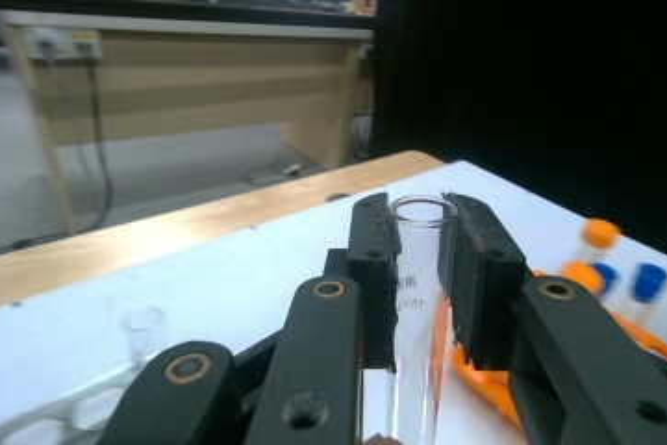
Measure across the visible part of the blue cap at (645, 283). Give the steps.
Real size ≈ 2.2 cm
Edge pixels: (636, 300), (656, 267)
Size in the image = √((656 − 636)² + (300 − 267)²) = 39 px
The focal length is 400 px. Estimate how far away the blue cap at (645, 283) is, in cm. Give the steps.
Distance = focal length × real size ÷ size in the image = 400 × 2.2 ÷ 39 = 22.6 cm
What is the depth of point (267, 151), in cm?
222.0
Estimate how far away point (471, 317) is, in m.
0.083
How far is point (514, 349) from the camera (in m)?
0.080
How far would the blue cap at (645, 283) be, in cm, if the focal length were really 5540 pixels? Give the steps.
Distance = focal length × real size ÷ size in the image = 5540 × 2.2 ÷ 39 = 312.5 cm
